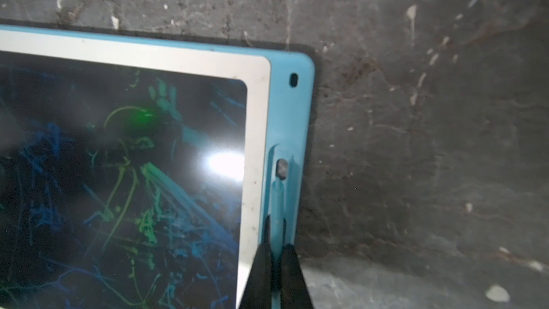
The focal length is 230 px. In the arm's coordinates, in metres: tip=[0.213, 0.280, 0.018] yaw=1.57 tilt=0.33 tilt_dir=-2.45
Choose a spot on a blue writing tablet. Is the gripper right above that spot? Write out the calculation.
Blue writing tablet: pixel (299, 118)
Spot straight below the gripper: (287, 242)
Gap right in the image: about 0.005 m
Gap up in the image: about 0.053 m
Image right, in the arm's axes = (cos(yaw), sin(yaw)) = (cos(1.57), sin(1.57)) = (0.001, 1.000)
Image up, in the arm's axes = (-sin(yaw), cos(yaw)) = (-1.000, 0.001)
Move = gap right * image right + gap up * image up = 0.005 * (0.001, 1.000) + 0.053 * (-1.000, 0.001) = (-0.053, 0.005) m
Goal = tip + move = (0.213, 0.280) + (-0.053, 0.005) = (0.160, 0.285) m
Length of the move = sqrt((-0.053)^2 + 0.005^2) = 0.053 m
Lined up (within 0.02 m)? 0.053 >= 0.02, so no
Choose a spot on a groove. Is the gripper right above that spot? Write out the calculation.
Groove: pixel (284, 154)
Spot straight below the gripper: (287, 242)
Gap right in the image: about -0.001 m
Gap up in the image: about 0.039 m
Image right, in the arm's axes = (cos(yaw), sin(yaw)) = (cos(1.57), sin(1.57)) = (0.001, 1.000)
Image up, in the arm's axes = (-sin(yaw), cos(yaw)) = (-1.000, 0.001)
Move = gap right * image right + gap up * image up = -0.001 * (0.001, 1.000) + 0.039 * (-1.000, 0.001) = (-0.039, -0.001) m
Goal = tip + move = (0.213, 0.280) + (-0.039, -0.001) = (0.174, 0.279) m
Length of the move = sqrt((-0.039)^2 + (-0.001)^2) = 0.039 m
Lined up (within 0.02 m)? 0.039 >= 0.02, so no
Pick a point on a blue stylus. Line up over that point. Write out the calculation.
Blue stylus: pixel (278, 202)
Spot straight below the gripper: (287, 242)
Gap right in the image: about -0.002 m
Gap up in the image: about 0.022 m
Image right, in the arm's axes = (cos(yaw), sin(yaw)) = (cos(1.57), sin(1.57)) = (0.001, 1.000)
Image up, in the arm's axes = (-sin(yaw), cos(yaw)) = (-1.000, 0.001)
Move = gap right * image right + gap up * image up = -0.002 * (0.001, 1.000) + 0.022 * (-1.000, 0.001) = (-0.022, -0.002) m
Goal = tip + move = (0.213, 0.280) + (-0.022, -0.002) = (0.191, 0.278) m
Length of the move = sqrt((-0.022)^2 + (-0.002)^2) = 0.022 m
Lined up already (within 0.02 m)? 0.022 >= 0.02, so no
